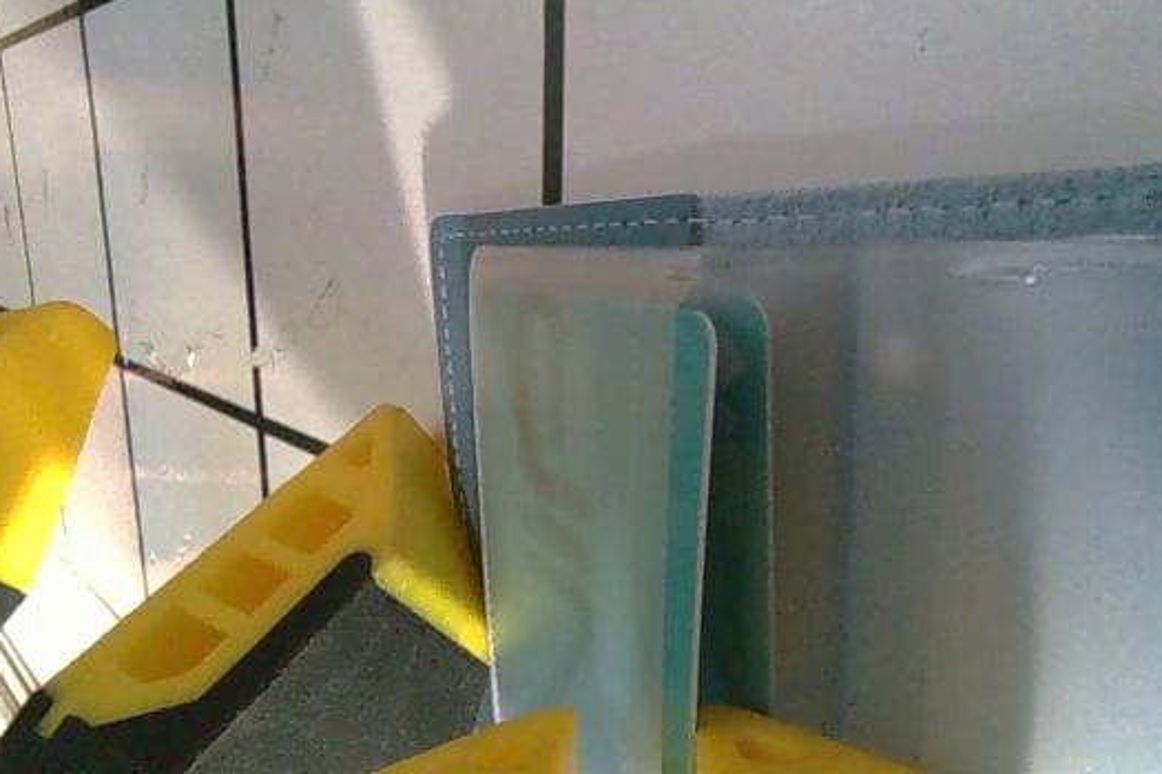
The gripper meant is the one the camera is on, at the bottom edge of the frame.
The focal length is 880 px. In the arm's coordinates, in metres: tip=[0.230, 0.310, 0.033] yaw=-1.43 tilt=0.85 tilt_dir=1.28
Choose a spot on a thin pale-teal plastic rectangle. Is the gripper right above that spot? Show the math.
Thin pale-teal plastic rectangle: at (576, 509)
Spot straight below the gripper: (646, 742)
Gap right in the picture ≈ -0.011 m
Gap up in the picture ≈ 0.024 m
Picture right, in the arm's axes = (cos(yaw), sin(yaw)) = (cos(-1.43), sin(-1.43)) = (0.140, -0.990)
Picture up, in the arm's axes = (-sin(yaw), cos(yaw)) = (0.990, 0.140)
Move = gap right · picture right + gap up · picture up = -0.011 · (0.140, -0.990) + 0.024 · (0.990, 0.140) = (0.022, 0.014) m
Goal = tip + move = (0.230, 0.310) + (0.022, 0.014) = (0.252, 0.324) m
Length of the move = √(0.022² + 0.014²) = 0.026 m
Lined up (within 0.02 m)? 0.026 ≥ 0.02, so no
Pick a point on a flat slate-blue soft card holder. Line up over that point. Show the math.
Flat slate-blue soft card holder: at (963, 211)
Spot straight below the gripper: (646, 742)
Gap right in the picture ≈ 0.027 m
Gap up in the picture ≈ 0.055 m
Picture right, in the arm's axes = (cos(yaw), sin(yaw)) = (cos(-1.43), sin(-1.43)) = (0.140, -0.990)
Picture up, in the arm's axes = (-sin(yaw), cos(yaw)) = (0.990, 0.140)
Move = gap right · picture right + gap up · picture up = 0.027 · (0.140, -0.990) + 0.055 · (0.990, 0.140) = (0.058, -0.019) m
Goal = tip + move = (0.230, 0.310) + (0.058, -0.019) = (0.288, 0.291) m
Length of the move = √(0.058² + (-0.019)²) = 0.061 m
Lined up before the move (within 0.02 m)? 0.061 ≥ 0.02, so no
